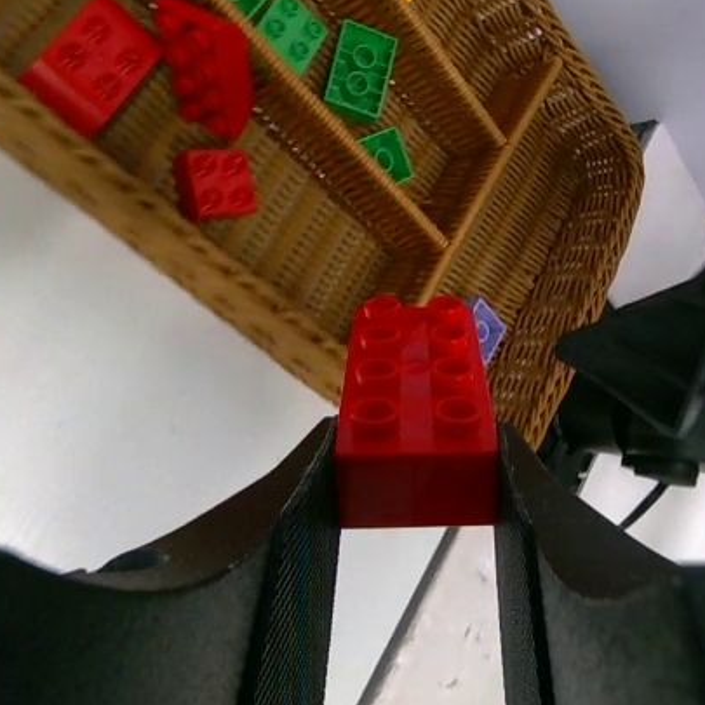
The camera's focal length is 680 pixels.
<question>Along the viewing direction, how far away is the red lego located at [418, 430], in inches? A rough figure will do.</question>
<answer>Approximately 5 in</answer>
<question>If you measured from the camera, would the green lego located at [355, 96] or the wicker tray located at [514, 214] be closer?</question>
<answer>The green lego</answer>
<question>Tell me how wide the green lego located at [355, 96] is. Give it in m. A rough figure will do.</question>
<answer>Approximately 0.03 m</answer>
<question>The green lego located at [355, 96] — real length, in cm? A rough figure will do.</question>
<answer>Approximately 5 cm</answer>
